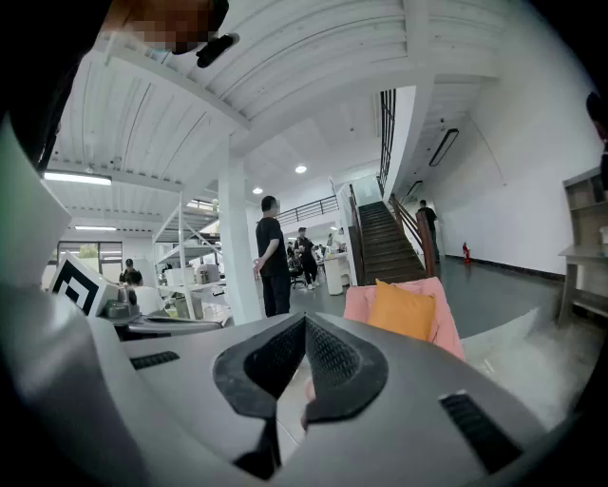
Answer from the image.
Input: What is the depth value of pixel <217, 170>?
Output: The z-distance from the camera to pixel <217, 170> is 1.843 m.
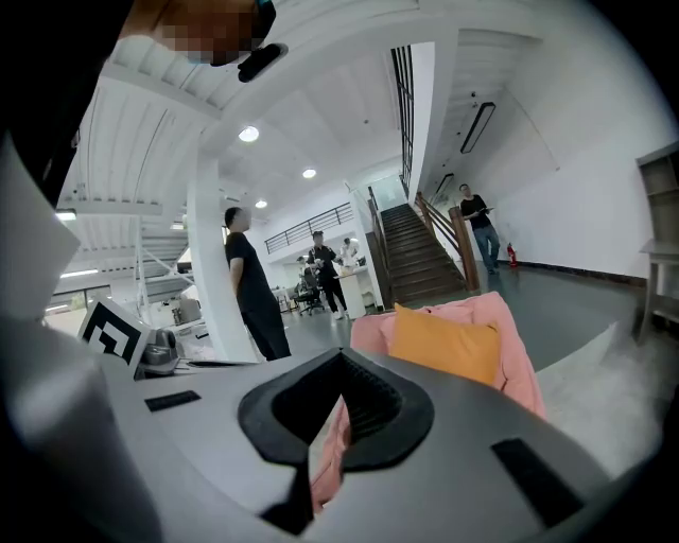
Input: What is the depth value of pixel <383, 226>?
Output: The z-distance from the camera to pixel <383, 226> is 4.875 m.
